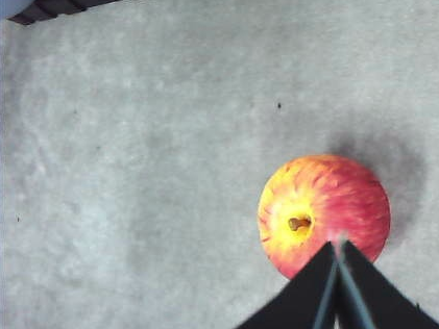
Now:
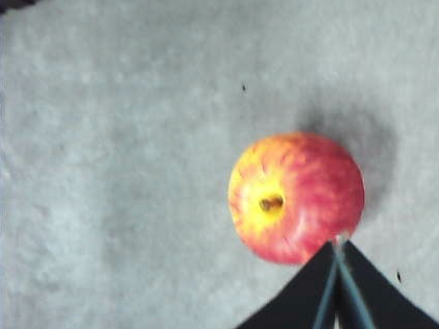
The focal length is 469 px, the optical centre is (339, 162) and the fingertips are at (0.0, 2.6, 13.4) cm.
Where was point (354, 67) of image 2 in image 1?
[388, 94]
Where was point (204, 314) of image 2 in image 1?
[221, 324]
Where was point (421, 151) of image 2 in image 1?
out of view
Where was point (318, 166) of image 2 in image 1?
[349, 190]
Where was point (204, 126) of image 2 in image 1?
[238, 139]
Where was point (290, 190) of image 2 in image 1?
[319, 211]
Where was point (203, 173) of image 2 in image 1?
[233, 185]
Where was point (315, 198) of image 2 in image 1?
[343, 222]
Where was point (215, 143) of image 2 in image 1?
[246, 157]
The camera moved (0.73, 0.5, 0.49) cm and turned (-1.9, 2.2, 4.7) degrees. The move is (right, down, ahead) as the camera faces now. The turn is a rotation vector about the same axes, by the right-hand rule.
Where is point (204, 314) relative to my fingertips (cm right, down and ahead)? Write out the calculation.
Same point in image 1: (221, 324)
Lens distortion: small
Corrected for the turn = (221, 324) rotated by (1.9, -2.2, -4.7) degrees = (216, 318)
Shift in x = 216 - 204 = 12 px
Pixels from centre = 216 - 339 = -123 px
Depth = (focal length · move right - pixels from centre · move ahead) / shift = (469 · 0.73 - (-123) · 0.49) / 12 = (342.37 - (-60.27)) / 12 = 402.64 / 12 = 33.6 cm
Right of the camera = (x - centre x) · depth / focal length = (204 - 339) · 33.6 / 469 = -9.7 cm
Down from the camera = (y - centre y) · depth / focal length = (314 - 162) · 33.6 / 469 = 10.9 cm
From the fingertips = (right, down, depth) - fingertips = (-9.7, 10.9, 33.6) - (0.0, 2.6, 13.4) = (-9.7, 8.3, 20.2) cm
Would closing now pinch that exact spot? no
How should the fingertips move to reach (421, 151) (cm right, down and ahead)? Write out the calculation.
Same point in image 1: out of view, so can't triangulate
Depth ≈ 28.1 cm
Right of the camera = (x - centre x) · depth / focal length = (421 - 339) · 28.1 / 469 = 4.9 cm
Down from the camera = (y - centre y) · depth / focal length = (151 - 162) · 28.1 / 469 = -0.7 cm
From the fingertips = (right, down, depth) - fingertips = (4.9, -0.7, 28.1) - (0.0, 2.6, 13.4) = (4.9, -3.3, 14.7) cm
Would closing now pinch that exact spot? no
